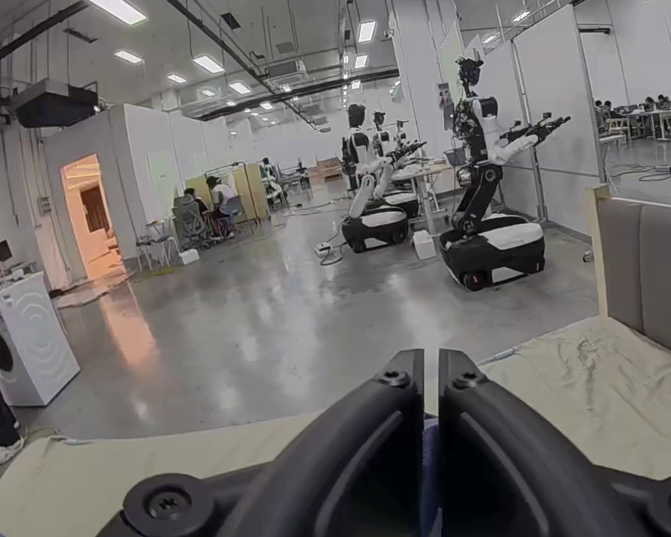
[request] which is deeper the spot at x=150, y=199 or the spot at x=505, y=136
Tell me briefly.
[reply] Farther: the spot at x=150, y=199
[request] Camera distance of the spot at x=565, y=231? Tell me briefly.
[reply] About 9.0 feet.
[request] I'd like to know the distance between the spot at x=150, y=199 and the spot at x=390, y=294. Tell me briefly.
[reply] About 18.5 feet.
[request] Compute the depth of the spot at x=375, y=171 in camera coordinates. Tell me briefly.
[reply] Estimated at 12.5 feet.
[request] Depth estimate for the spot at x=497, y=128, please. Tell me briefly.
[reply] It's about 6.6 feet away.
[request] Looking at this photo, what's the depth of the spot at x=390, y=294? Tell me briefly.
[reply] I'd say 9.1 feet.
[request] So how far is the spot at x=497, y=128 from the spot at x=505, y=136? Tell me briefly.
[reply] 0.6 feet
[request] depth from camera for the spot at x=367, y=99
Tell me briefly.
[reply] It's 23.0 feet away.
